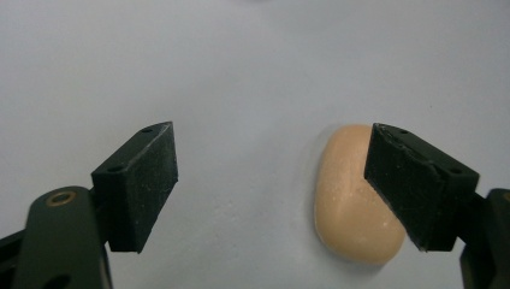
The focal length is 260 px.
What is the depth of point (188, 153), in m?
0.19
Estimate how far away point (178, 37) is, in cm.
23.8
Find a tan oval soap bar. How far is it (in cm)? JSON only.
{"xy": [359, 225], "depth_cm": 15.0}
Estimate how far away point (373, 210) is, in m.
0.15
